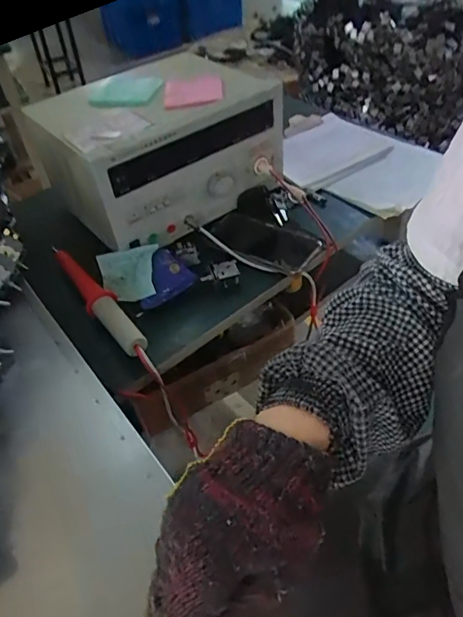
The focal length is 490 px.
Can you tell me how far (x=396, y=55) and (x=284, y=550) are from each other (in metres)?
2.115

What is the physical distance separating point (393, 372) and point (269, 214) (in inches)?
20.26

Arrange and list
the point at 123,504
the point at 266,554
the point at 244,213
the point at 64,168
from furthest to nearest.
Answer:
1. the point at 244,213
2. the point at 123,504
3. the point at 64,168
4. the point at 266,554

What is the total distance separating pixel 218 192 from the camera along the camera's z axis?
753 mm

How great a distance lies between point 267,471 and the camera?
270 mm

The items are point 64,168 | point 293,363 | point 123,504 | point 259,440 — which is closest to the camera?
point 259,440

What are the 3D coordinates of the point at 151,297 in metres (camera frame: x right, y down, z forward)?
(-0.109, -0.015, 0.662)

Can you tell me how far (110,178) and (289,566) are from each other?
0.515m

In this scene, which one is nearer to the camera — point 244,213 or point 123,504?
point 123,504

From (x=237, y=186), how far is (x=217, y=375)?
298mm

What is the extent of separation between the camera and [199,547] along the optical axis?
246 millimetres

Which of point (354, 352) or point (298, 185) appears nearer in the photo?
point (354, 352)

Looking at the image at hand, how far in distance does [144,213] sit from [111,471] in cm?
37.3

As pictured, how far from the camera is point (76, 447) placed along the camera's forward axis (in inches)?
25.44

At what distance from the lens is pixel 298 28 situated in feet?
7.384

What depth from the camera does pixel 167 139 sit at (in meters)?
0.644

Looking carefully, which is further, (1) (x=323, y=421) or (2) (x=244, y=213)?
(2) (x=244, y=213)

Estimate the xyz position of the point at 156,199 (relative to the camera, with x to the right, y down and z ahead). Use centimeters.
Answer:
(-10.7, -15.4, 68.8)

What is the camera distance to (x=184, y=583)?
0.243 m

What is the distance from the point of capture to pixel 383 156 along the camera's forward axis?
87.4 cm

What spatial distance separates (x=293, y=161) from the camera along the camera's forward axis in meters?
0.830

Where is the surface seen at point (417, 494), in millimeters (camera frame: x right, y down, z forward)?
(167, 167, 437)

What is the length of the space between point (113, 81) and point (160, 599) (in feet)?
2.482
